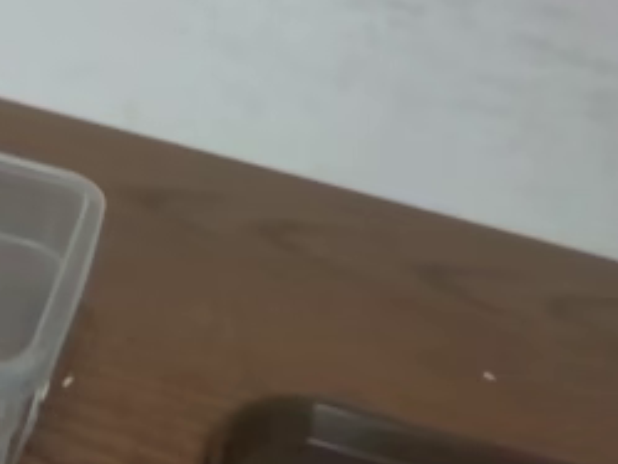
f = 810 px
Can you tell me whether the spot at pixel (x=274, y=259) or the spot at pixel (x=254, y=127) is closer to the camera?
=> the spot at pixel (x=274, y=259)
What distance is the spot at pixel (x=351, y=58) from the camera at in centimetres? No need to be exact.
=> 59 centimetres
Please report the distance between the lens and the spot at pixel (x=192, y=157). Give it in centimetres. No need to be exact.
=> 59 centimetres
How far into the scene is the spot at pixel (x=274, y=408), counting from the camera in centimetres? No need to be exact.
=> 38 centimetres
